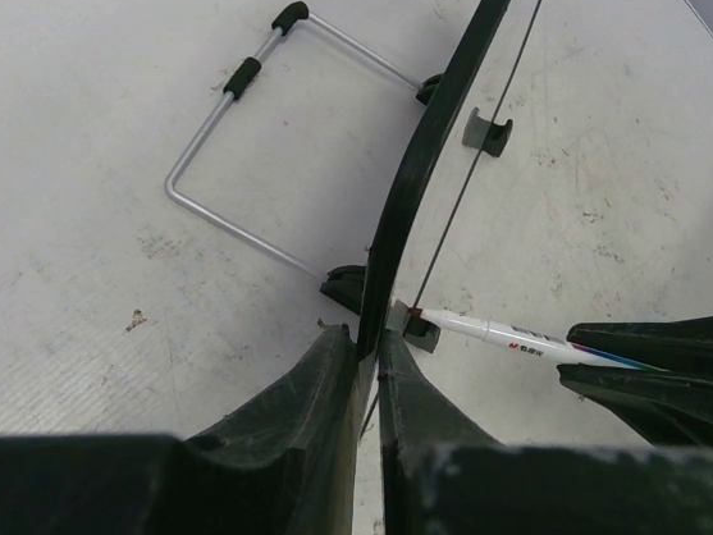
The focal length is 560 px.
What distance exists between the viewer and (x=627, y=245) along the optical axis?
0.434 meters

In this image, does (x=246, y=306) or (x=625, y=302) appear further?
(x=625, y=302)

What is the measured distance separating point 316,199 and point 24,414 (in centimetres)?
17.8

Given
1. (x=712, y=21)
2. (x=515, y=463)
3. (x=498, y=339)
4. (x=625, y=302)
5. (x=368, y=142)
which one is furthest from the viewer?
(x=712, y=21)

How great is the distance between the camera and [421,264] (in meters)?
0.345

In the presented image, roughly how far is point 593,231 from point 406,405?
37.9 centimetres

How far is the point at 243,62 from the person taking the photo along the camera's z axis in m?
0.330

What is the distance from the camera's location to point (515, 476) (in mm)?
32

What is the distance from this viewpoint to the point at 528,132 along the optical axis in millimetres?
422

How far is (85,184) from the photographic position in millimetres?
275

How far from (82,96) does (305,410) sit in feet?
0.862

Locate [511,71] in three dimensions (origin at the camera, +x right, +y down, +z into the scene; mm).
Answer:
(124, -156, 436)

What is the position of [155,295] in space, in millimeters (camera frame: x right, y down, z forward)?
(-97, 13, 273)

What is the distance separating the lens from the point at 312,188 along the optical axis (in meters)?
0.327

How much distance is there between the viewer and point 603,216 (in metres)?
0.431

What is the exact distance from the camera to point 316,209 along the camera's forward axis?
324mm

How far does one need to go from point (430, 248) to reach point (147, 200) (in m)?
0.168

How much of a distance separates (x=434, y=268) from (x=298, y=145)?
0.112 meters

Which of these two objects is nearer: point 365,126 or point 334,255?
point 334,255

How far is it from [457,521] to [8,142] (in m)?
0.299

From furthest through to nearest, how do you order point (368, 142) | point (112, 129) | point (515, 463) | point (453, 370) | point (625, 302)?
point (625, 302)
point (368, 142)
point (453, 370)
point (112, 129)
point (515, 463)

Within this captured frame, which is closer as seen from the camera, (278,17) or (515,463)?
(515,463)

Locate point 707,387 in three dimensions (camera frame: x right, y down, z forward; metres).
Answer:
(0.134, 0.046, 0.203)
